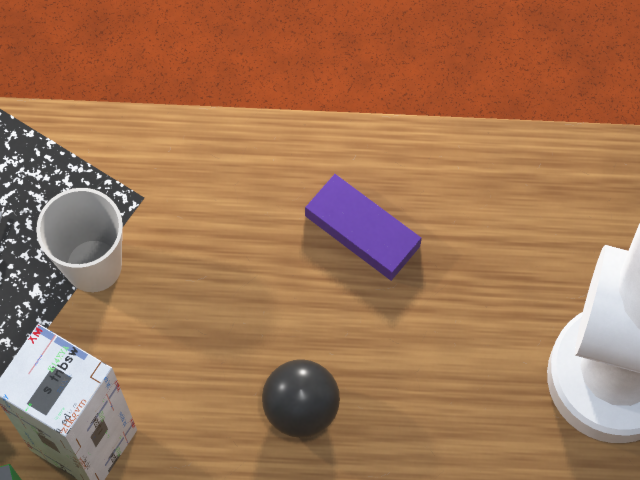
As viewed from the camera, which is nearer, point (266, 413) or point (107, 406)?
point (107, 406)

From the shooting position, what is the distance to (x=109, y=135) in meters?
1.538

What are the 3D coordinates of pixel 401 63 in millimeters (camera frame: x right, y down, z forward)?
(127, -276, 2585)

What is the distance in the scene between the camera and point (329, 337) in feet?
4.814

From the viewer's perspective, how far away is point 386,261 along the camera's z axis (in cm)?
146.9

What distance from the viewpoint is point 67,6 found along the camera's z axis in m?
2.620

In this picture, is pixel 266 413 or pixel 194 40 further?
pixel 194 40

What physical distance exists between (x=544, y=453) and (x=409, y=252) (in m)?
0.212

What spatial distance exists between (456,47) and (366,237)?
1.170 metres

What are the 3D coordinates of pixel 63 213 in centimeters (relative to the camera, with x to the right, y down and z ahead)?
(-22.3, -2.3, 143.7)

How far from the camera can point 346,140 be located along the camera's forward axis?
5.041ft

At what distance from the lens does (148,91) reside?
8.421 ft

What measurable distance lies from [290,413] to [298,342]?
10.0 centimetres

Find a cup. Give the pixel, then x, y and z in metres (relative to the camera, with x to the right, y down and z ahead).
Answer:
(83, 237), at (-0.213, -0.002, 1.487)

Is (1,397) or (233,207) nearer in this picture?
(1,397)

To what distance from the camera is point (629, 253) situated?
4.034 feet

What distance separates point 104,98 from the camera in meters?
2.562

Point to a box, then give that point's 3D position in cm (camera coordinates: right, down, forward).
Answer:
(66,406), at (-19.2, 12.6, 124.9)

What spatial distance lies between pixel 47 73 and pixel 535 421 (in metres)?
1.358
